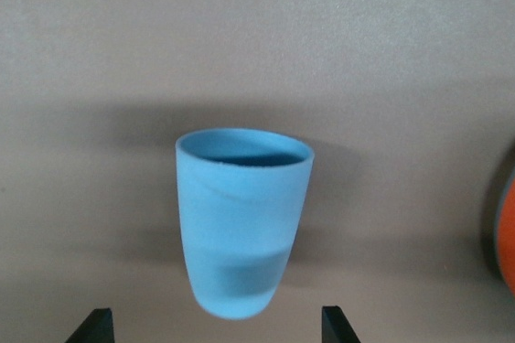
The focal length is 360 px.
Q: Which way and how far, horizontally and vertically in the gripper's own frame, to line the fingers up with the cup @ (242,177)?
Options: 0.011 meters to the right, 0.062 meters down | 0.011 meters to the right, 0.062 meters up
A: 0.011 meters to the right, 0.062 meters up
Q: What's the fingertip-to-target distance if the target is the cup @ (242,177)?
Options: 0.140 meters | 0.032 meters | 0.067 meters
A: 0.067 meters
